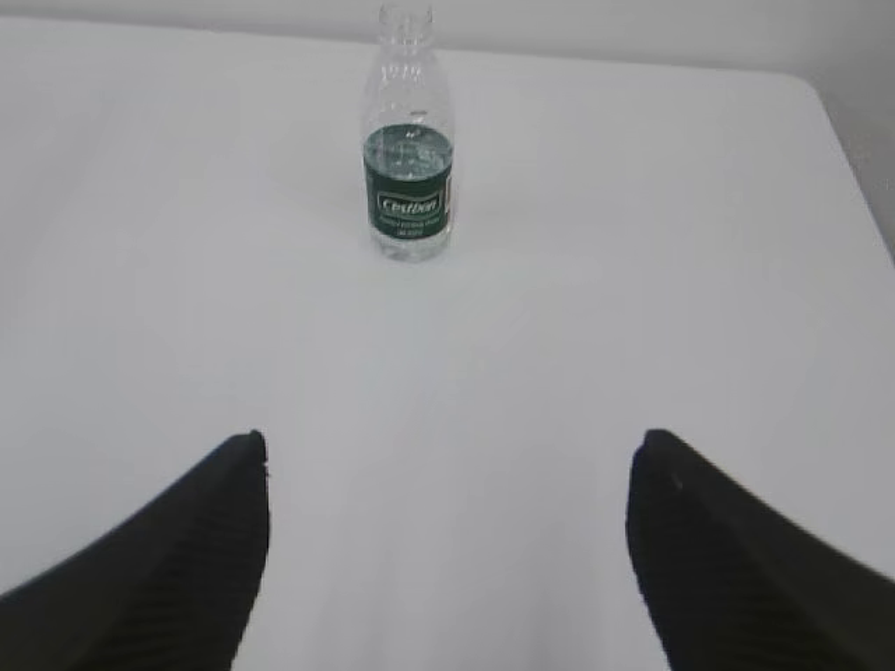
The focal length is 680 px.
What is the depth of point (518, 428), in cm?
39.8
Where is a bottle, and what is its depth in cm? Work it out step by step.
Pixel: (409, 115)
Edges: (362, 132), (452, 132)
Span in pixels = 452 - 362 = 90 px
Physical span: about 5.4 cm
Depth = focal length * physical span / span in pixels = 680 * 5.4 / 90 = 40.8 cm
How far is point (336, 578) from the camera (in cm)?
34.2
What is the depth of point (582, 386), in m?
0.42
